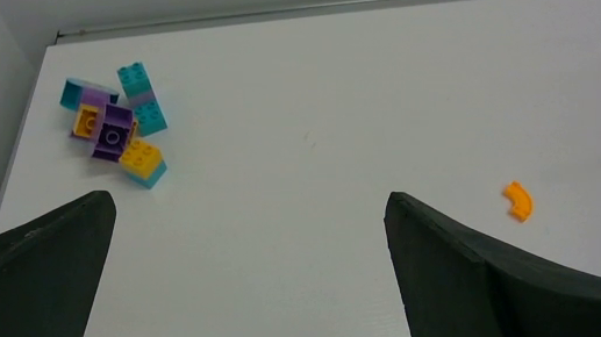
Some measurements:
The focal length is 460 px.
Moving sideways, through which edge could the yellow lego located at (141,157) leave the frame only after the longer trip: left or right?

Right.

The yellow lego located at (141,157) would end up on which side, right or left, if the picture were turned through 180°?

Right.

